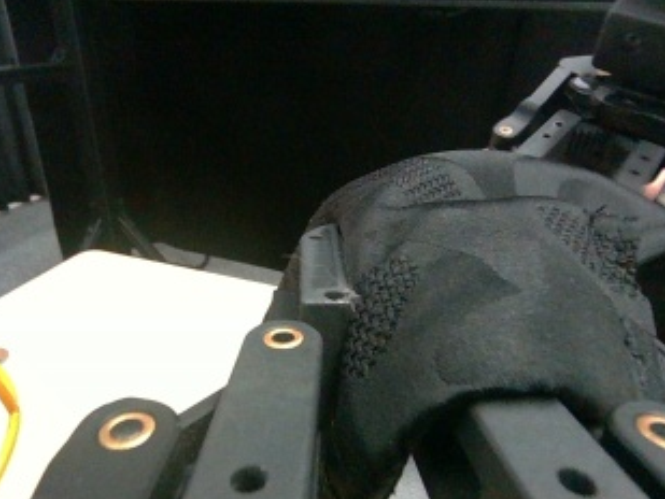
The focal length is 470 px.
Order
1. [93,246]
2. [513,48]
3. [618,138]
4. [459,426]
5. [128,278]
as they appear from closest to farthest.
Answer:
[459,426], [618,138], [128,278], [513,48], [93,246]

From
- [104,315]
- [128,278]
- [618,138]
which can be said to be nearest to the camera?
[618,138]

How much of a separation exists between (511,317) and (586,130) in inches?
7.03

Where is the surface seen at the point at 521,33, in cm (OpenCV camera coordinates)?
(40.2, -46.1, 101.7)

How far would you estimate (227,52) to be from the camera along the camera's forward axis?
49.35 inches

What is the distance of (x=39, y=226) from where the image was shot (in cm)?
214.4

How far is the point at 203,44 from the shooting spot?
1.26m

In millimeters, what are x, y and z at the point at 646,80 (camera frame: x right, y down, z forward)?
(132, -71, 205)

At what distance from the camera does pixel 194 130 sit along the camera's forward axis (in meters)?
1.38

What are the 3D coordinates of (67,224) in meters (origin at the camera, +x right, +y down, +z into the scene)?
(-0.888, -0.083, 1.508)

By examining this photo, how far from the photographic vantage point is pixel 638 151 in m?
0.20

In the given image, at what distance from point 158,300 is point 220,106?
89.3 centimetres

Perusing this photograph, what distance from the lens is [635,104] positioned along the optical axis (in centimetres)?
20.4

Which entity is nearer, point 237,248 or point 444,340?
point 444,340

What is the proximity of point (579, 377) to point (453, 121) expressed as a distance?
115.1cm

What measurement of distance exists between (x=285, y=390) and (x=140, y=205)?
1.64 metres

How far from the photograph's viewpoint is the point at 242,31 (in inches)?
47.87

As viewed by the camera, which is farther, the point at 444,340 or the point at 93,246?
the point at 93,246

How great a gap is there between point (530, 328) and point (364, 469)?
3.3cm

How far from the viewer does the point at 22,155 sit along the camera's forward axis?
2257 mm

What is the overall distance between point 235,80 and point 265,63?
10.5cm

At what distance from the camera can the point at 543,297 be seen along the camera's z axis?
2.85 inches

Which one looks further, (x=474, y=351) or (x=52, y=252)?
(x=52, y=252)
